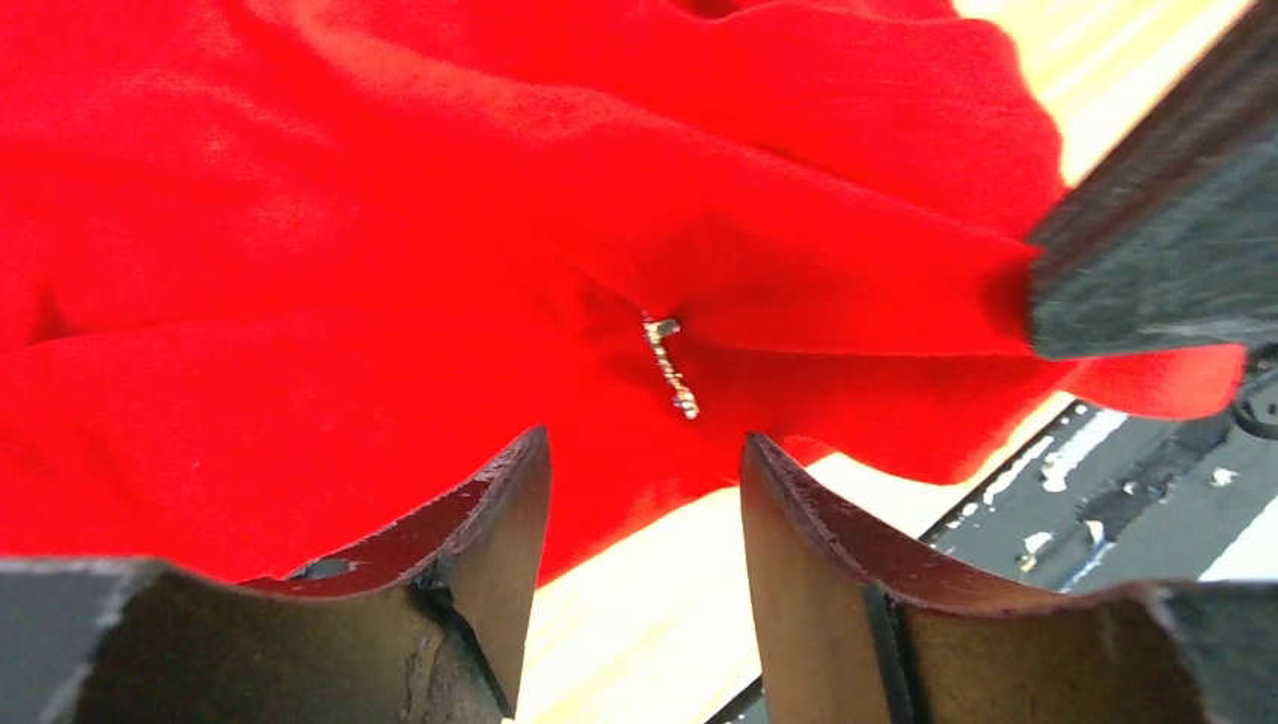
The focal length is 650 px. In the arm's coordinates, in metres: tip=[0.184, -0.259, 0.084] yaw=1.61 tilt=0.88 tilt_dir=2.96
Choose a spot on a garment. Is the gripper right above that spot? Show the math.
Garment: at (360, 204)
Where the gripper would land: (596, 415)
Gap right in the image ≈ -0.069 m
Gap up in the image ≈ 0.061 m
Image right, in the arm's axes = (cos(yaw), sin(yaw)) = (cos(1.61), sin(1.61)) = (-0.039, 0.999)
Image up, in the arm's axes = (-sin(yaw), cos(yaw)) = (-0.999, -0.039)
Move = gap right × image right + gap up × image up = -0.069 × (-0.039, 0.999) + 0.061 × (-0.999, -0.039) = (-0.058, -0.071) m
Target = tip + move = (0.184, -0.259) + (-0.058, -0.071) = (0.126, -0.330) m
Length of the move = √((-0.058)² + (-0.071)²) = 0.092 m
Lined up (within 0.02 m)? 0.092 ≥ 0.02, so no
